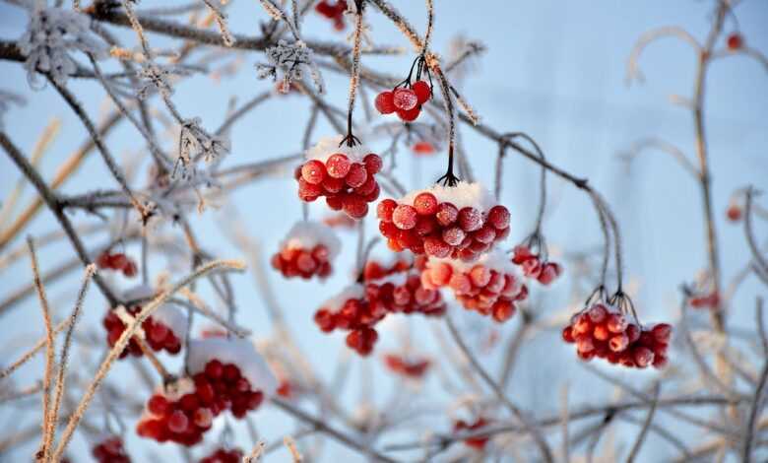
Can you tell me which is farther away, the clump of snow at column 457, row 195 or the snow-covered berry cluster at column 208, row 391?

snow-covered berry cluster

Could you estimate how far the spot at column 36, row 30 is from the camera (inches)? Just the number.

15.2

What's the range from the camera to the spot at column 610, row 316 (inches)? Just the number.

16.6

Range to the spot at column 657, row 353 (inches)? Just the number.

16.8

Find the depth of the spot at column 351, row 307. (in inches) Just the number.

18.7

If I drew a straight line from the clump of snow at column 457, row 195 to the snow-covered berry cluster at column 208, row 391, how long would it be (inches)? Just the number.

6.3

